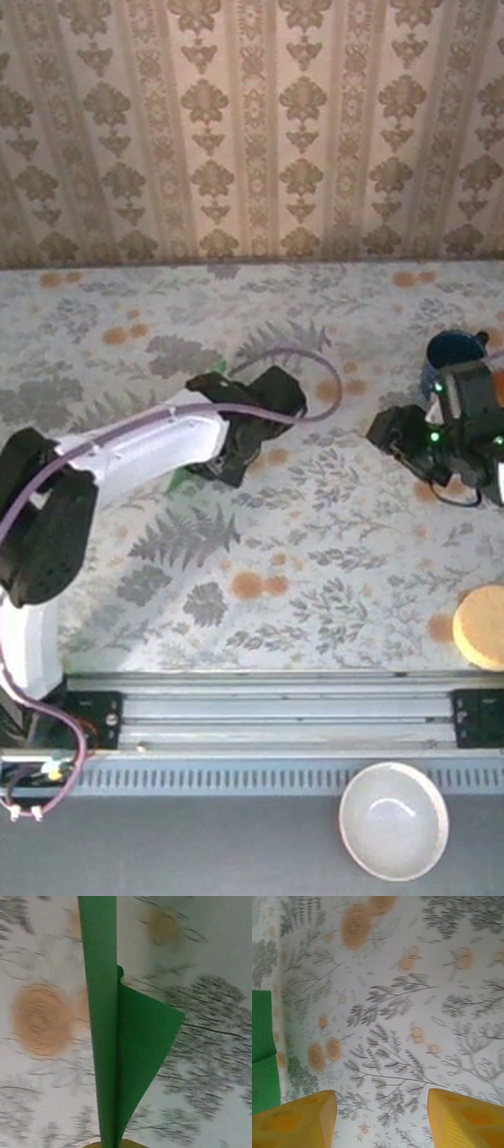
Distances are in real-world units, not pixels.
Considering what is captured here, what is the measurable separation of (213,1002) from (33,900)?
4.11 inches

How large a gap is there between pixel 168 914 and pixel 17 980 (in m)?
0.090

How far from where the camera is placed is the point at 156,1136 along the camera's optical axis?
0.550ft

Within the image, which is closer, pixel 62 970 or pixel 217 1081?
pixel 217 1081

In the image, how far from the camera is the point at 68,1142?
192 millimetres

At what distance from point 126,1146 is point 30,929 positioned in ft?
0.443

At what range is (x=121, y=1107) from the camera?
0.084 m

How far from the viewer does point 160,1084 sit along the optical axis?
0.537 ft

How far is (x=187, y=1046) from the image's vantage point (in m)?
0.156

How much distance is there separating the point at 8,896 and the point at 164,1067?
0.121 m

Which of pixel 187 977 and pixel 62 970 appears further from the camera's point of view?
pixel 62 970

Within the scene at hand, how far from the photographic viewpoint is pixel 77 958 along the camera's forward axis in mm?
175

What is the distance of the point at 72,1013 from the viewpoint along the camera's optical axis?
180mm

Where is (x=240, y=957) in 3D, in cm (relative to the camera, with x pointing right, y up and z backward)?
(4.4, 2.5, -14.2)

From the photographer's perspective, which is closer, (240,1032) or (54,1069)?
(240,1032)

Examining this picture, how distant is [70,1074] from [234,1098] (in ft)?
0.267

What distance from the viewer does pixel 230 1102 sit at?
15.1cm

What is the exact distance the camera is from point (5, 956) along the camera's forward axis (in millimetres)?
195

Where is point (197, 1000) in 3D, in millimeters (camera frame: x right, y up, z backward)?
(29, 9, -152)

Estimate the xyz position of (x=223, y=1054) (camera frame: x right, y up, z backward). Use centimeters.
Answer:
(4.0, -1.3, -15.0)

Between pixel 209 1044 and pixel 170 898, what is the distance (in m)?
0.063
